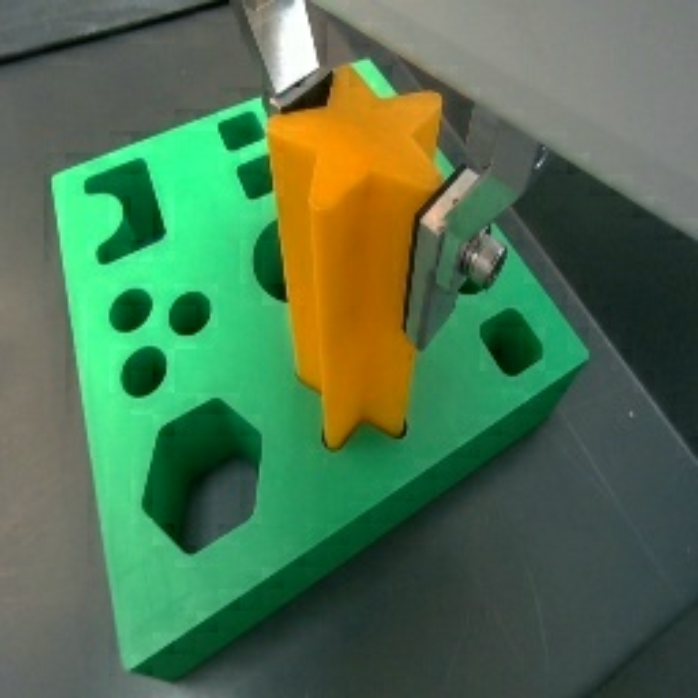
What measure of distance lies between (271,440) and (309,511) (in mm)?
30

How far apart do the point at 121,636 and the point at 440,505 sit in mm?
151

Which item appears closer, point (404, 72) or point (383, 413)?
point (383, 413)

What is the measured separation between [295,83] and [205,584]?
13.9cm

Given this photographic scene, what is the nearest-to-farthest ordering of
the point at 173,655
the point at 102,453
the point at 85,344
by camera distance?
the point at 173,655 → the point at 102,453 → the point at 85,344

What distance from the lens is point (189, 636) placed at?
0.160 metres

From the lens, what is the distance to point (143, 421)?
0.191 m

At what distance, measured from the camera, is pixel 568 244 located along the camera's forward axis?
0.283 m

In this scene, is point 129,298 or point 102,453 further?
point 129,298

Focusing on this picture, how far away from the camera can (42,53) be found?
1.344 ft

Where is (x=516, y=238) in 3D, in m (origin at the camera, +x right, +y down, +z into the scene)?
(0.127, -0.060, 0.307)

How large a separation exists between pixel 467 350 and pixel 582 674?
0.401 feet

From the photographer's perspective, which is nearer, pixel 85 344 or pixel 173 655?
pixel 173 655

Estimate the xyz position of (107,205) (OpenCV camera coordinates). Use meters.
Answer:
(-0.139, -0.064, 0.251)

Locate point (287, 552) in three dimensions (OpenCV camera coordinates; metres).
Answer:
(-0.021, 0.061, 0.168)

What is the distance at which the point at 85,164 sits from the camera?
0.874 feet

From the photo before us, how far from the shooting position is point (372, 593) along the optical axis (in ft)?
0.676

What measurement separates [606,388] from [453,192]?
7.94 inches

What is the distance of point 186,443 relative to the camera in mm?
206

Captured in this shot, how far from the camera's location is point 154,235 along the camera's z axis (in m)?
0.306

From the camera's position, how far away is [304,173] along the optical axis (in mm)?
127

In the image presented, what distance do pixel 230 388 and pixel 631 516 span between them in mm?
213

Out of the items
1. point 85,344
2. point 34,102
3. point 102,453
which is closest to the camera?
point 102,453
